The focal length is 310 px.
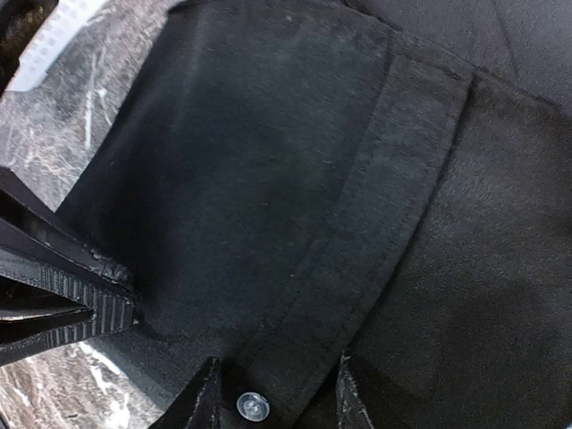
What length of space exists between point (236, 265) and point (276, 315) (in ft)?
0.080

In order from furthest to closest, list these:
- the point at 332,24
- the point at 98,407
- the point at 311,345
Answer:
the point at 98,407
the point at 332,24
the point at 311,345

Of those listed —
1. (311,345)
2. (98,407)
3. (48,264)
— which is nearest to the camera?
(48,264)

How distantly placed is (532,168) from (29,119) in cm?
35.4

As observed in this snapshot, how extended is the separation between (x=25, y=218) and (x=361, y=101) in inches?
5.36

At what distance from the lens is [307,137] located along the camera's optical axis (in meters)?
0.116

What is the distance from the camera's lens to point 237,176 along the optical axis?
123 millimetres

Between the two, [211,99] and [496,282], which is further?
[211,99]

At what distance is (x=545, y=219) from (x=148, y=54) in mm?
222

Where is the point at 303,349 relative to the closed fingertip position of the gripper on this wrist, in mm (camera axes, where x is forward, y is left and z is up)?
(7, -9, 4)

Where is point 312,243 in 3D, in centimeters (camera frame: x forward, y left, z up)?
(10.9, -1.2, -1.0)

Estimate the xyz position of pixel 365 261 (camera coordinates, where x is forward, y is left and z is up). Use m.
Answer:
(0.101, -0.030, -0.016)

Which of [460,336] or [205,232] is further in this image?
[205,232]

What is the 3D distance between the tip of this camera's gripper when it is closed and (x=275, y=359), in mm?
9

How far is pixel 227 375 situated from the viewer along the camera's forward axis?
107 millimetres

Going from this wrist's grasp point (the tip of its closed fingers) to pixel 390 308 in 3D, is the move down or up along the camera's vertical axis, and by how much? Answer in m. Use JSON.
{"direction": "up", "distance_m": 0.020}

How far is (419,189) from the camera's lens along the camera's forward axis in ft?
0.327

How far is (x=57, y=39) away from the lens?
0.192m

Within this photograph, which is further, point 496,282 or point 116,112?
point 116,112

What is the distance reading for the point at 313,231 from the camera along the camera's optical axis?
0.359ft

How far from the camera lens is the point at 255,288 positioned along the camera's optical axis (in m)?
0.112

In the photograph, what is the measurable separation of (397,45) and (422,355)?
0.122 meters

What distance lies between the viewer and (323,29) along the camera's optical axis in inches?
4.80

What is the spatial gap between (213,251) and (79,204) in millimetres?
97

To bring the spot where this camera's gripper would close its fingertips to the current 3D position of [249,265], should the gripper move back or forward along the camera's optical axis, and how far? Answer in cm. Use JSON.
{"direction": "forward", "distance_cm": 2.1}

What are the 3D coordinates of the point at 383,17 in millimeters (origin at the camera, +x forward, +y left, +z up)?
(114, -48, 90)

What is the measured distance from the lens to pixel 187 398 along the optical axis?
0.218 ft
